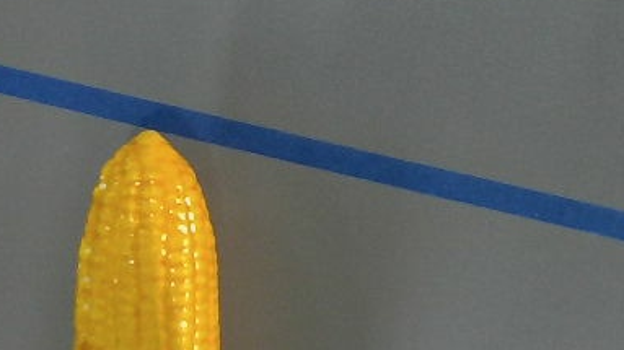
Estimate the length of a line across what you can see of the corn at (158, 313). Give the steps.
Actual span ≈ 4.5 cm
Edges: (74, 313), (219, 313)
Span in pixels = 219 - 74 = 145 px
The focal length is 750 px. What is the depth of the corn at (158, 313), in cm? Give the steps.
Distance from the camera = focal length * actual span / span in pixels = 750 * 4.5 / 145 = 23.3 cm
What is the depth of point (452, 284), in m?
0.265
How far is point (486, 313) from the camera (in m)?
0.265
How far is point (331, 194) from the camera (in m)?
0.267
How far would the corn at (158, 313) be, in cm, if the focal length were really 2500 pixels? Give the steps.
Distance from the camera = focal length * actual span / span in pixels = 2500 * 4.5 / 145 = 77.6 cm
